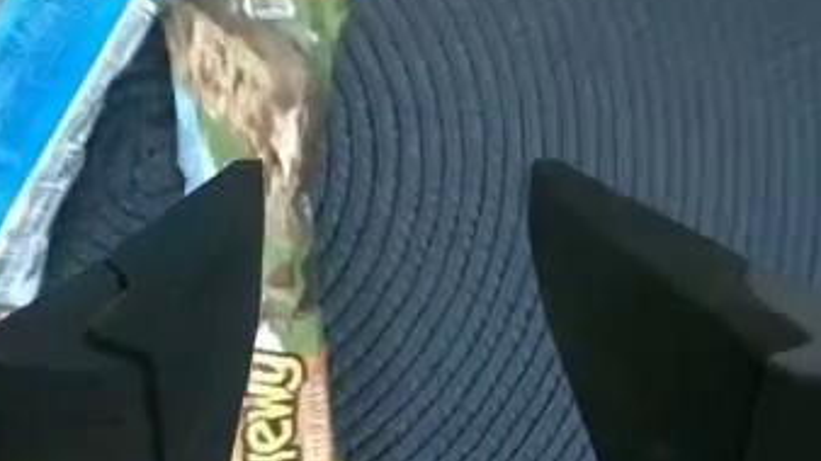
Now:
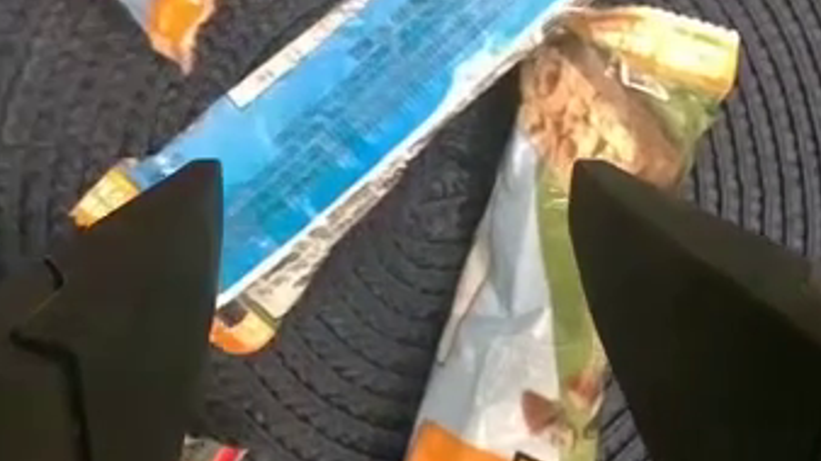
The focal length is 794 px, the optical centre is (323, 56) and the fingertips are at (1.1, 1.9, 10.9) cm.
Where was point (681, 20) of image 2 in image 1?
out of view
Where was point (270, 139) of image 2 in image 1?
out of view
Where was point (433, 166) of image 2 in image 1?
[133, 132]
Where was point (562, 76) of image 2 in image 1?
[195, 25]
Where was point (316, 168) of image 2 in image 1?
out of view
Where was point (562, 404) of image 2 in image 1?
[268, 300]
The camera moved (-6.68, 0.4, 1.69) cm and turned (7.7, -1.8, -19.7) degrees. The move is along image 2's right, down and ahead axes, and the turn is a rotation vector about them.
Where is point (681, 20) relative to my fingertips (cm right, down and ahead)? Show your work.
Same point in image 1: out of view, so can't triangulate
Depth by eye ≈ 15.8 cm
Right of the camera = (x - centre x) · depth / focal length = (681 - 323) · 15.8 / 794 = 7.1 cm
Down from the camera = (y - centre y) · depth / focal length = (20 - 56) · 15.8 / 794 = -0.7 cm
Offset = (right, down, depth) - fingertips = (7.1, -0.7, 15.8) - (1.1, 1.9, 10.9) = (6.0, -2.6, 4.9) cm
Would closing now pinch that exact spot? no
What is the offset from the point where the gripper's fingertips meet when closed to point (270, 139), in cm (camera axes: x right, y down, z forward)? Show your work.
Same point in image 1: out of view, so can't triangulate
Depth by eye ≈ 13.4 cm
Right of the camera = (x - centre x) · depth / focal length = (270 - 323) · 13.4 / 794 = -0.9 cm
Down from the camera = (y - centre y) · depth / focal length = (139 - 56) · 13.4 / 794 = 1.4 cm
Offset = (right, down, depth) - fingertips = (-0.9, 1.4, 13.4) - (1.1, 1.9, 10.9) = (-2.0, -0.5, 2.5) cm
Would closing now pinch that exact spot? no
